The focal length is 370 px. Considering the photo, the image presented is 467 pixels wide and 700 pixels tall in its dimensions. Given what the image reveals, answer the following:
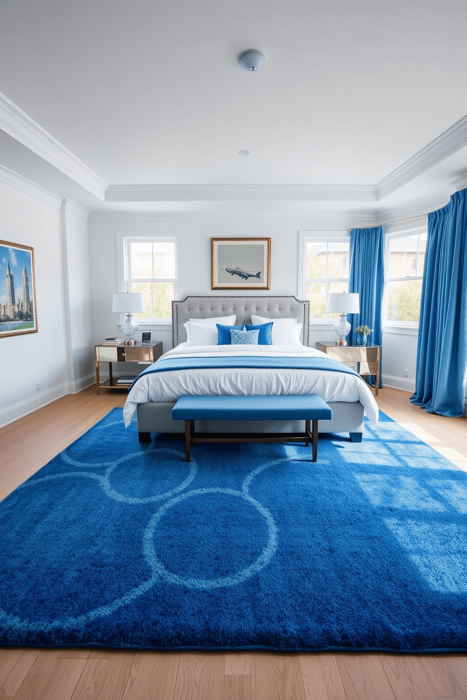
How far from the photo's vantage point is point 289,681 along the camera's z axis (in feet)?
4.10

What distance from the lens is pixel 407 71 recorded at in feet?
8.01

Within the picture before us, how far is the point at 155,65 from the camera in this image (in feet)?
7.84

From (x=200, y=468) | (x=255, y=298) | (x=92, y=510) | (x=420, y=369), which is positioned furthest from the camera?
(x=255, y=298)

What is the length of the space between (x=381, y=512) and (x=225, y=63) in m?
2.93

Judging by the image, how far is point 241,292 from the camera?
5.64 m

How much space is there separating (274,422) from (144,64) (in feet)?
8.95

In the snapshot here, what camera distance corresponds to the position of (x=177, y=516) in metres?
2.15

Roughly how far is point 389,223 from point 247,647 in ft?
17.8

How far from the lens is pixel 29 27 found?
2.04 meters

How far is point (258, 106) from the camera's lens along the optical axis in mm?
2875

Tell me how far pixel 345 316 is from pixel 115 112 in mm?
3785

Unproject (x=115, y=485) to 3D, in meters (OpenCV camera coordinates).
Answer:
(-0.79, 0.92, 2.51)

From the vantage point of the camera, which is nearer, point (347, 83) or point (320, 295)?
point (347, 83)

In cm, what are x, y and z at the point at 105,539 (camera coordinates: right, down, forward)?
(-67, 99, 194)

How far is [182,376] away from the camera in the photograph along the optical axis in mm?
3184

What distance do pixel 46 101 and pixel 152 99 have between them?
2.57 ft

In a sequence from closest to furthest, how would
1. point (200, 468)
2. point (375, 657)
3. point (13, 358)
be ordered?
point (375, 657) < point (200, 468) < point (13, 358)

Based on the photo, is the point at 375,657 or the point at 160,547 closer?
the point at 375,657

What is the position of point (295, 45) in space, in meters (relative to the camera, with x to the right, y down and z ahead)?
(0.37, -1.80, 2.20)

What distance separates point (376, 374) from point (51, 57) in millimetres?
4674

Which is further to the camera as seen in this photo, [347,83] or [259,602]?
[347,83]

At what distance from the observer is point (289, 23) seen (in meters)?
2.03
